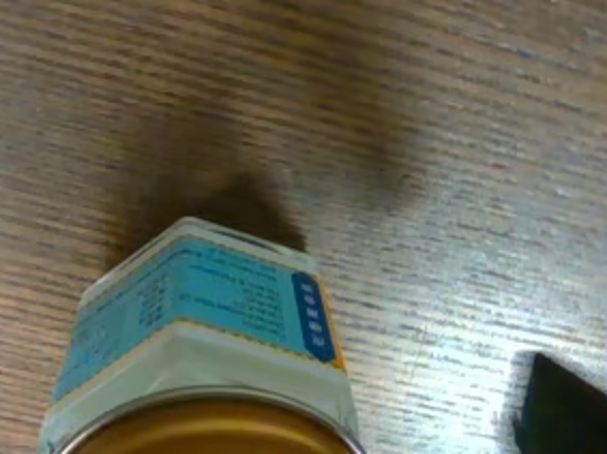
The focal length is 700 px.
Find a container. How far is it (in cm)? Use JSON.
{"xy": [196, 435], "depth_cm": 7.0}
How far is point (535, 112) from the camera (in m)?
0.109
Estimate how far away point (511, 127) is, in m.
0.110
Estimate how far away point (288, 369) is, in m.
0.081
